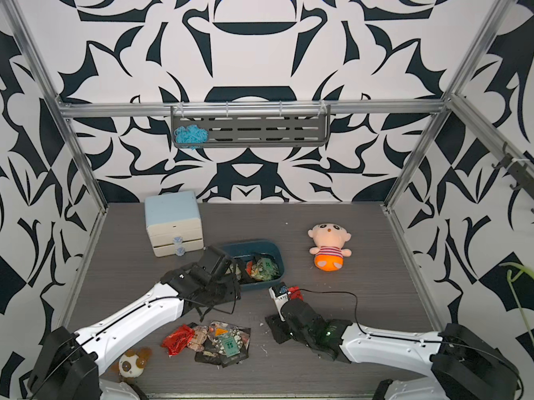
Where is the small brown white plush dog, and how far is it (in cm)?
(129, 365), 80.3 cm
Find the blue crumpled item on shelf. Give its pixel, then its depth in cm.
(191, 135), 92.0 cm
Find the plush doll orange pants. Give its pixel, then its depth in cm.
(330, 239), 102.3 cm
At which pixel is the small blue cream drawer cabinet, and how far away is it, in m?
(172, 219), 0.967 m
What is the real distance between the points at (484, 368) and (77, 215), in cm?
116.4
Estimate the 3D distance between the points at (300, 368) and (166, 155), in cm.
82.1
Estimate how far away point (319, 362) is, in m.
0.850
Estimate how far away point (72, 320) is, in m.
0.927
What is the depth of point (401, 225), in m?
1.216
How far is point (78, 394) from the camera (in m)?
0.401
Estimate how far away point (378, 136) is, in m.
1.043
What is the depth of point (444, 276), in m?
0.960
